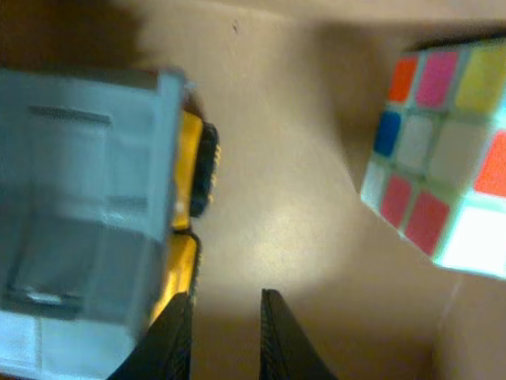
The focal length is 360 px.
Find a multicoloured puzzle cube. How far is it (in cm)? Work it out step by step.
Location: (468, 184)
Opposite edges: (467, 44), (467, 270)
Size in pixels = 270 - 44 = 226 px
Actual size ≈ 5.8 cm
Depth = focal length × actual size / size in pixels = 360 × 5.8 / 226 = 9.2 cm
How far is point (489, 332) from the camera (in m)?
0.142
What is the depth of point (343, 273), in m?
0.158
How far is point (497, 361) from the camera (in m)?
0.138
